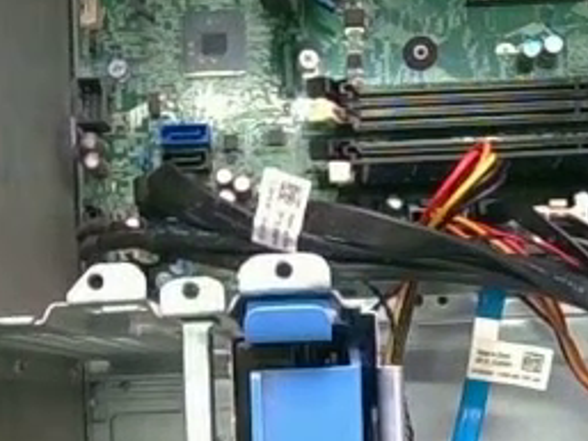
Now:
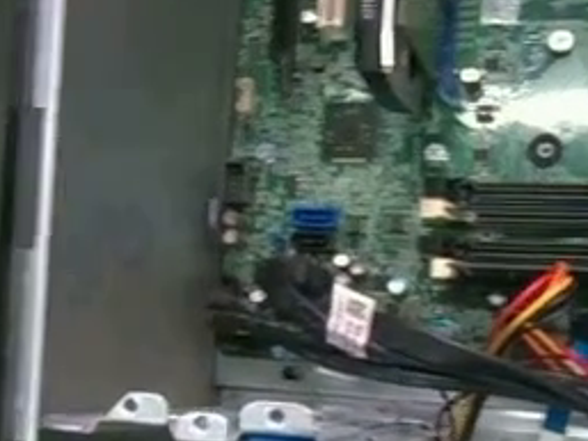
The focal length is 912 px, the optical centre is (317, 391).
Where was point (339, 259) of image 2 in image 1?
[221, 175]
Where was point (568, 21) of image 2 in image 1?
out of view
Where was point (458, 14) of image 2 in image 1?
out of view
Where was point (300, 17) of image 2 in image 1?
out of view
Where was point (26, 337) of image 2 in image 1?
out of view
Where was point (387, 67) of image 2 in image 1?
out of view
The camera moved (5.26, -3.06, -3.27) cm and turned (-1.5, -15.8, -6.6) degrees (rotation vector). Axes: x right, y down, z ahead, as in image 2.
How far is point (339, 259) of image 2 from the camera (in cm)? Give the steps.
Same point in image 1: (221, 175)
Lens distortion: small
Without the rotation = (221, 175) rotated by (1.5, 15.8, 6.6) degrees = (502, 151)
Shift in x = 502 - 339 = 163 px
Pixels from centre = 502 - 317 = 185 px
Depth = (focal length × move right - pixels from centre × move ahead) / shift = (912 × 5.26 - 185 × (-3.27)) / 163 = (4797.12 - (-604.95)) / 163 = 5402.07 / 163 = 33.1 cm
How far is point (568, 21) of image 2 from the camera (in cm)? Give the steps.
Same point in image 1: out of view, so can't triangulate
Estimated depth ≈ 31.7 cm
